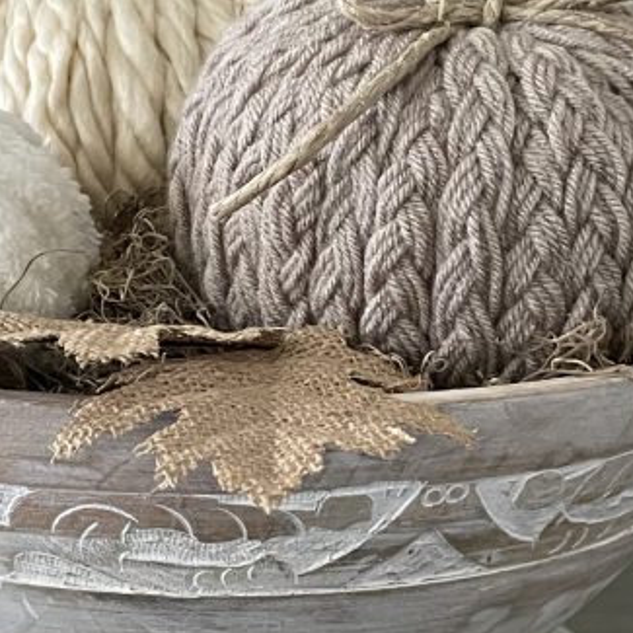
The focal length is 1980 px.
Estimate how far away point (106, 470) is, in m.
0.641
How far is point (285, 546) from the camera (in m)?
0.651
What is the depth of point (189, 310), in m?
0.793
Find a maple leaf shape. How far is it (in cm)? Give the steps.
Pixel: (263, 413)
Edge pixels: (57, 437), (462, 429)
Apparent size = √((462 - 57)² + (437 - 429)²) = 405 px
Actual size ≈ 13.2 cm
Depth = focal length × actual size / apparent size = 1980 × 13.2 / 405 = 64.5 cm
